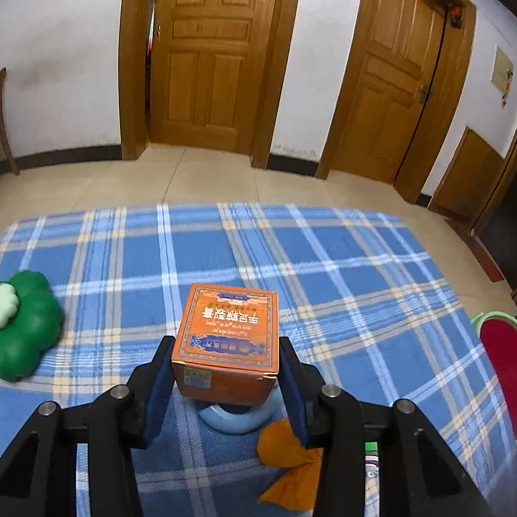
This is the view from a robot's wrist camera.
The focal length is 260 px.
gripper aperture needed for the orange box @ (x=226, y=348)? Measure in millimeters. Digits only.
44
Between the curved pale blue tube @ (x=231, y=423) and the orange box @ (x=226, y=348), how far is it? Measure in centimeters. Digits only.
5.7
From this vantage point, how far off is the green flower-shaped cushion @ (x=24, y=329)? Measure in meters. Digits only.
0.134
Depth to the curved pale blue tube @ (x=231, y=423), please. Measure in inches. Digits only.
5.0
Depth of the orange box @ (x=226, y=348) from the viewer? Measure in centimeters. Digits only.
10.5
